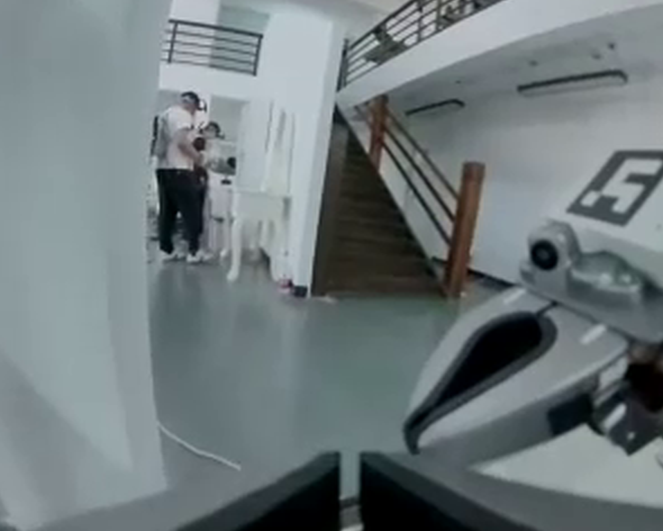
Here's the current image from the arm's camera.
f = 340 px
| depth to the point at (x=257, y=230) (meters) | 3.65 |
| range to the point at (x=488, y=39) (meters) | 2.72 |
| more distant of the point at (x=407, y=309) / the point at (x=327, y=1) | point at (x=327, y=1) |
| the point at (x=396, y=165) distance from lens (meters) | 4.13 |
| depth reading for the point at (x=95, y=212) (meters) | 0.30 |
